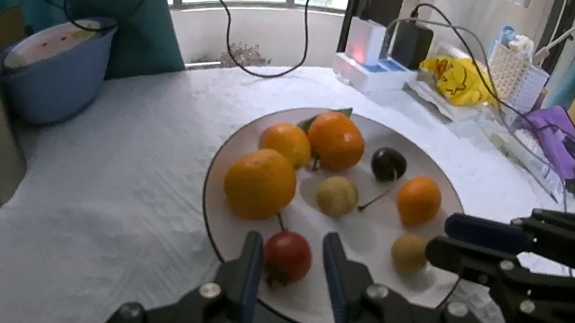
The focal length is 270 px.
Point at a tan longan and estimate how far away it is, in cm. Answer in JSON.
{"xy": [410, 254], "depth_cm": 14.1}
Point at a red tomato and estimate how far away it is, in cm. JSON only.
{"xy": [287, 258], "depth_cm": 11.1}
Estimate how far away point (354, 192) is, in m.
0.170
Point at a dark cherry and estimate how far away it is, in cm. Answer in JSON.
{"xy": [388, 164], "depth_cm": 19.3}
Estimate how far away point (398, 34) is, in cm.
33.6
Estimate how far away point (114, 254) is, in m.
0.135
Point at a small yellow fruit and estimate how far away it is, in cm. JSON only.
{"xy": [336, 196], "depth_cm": 16.4}
